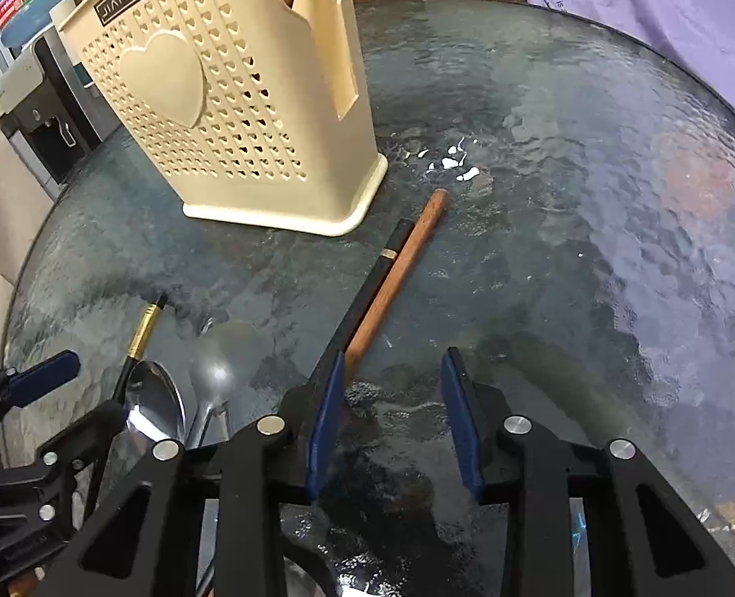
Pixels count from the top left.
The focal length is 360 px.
- Check whether the distance from the camera to the spot at (348, 214) is below 90 millimetres.
- no
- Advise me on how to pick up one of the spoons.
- Grip it by its handle rather than by the bowl, and lift it gently off the glass.
- Measure how far the brown chopstick located at (398, 274) and the spot at (296, 93) are from each other. A rough figure will do. Don't use digits.
- eighty-six millimetres
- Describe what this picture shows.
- A gripper with dark blue pads reaches over a textured glass table holding chopsticks, metal spoons and a cream perforated holder with a heart on its side.
- Does the spot at (296, 93) lie farther from the camera than the brown chopstick located at (398, 274)?
- no
- How far into the scene is the spot at (472, 511), counting from the camera? A rough figure will do. Don't use digits.
- one hundred six millimetres
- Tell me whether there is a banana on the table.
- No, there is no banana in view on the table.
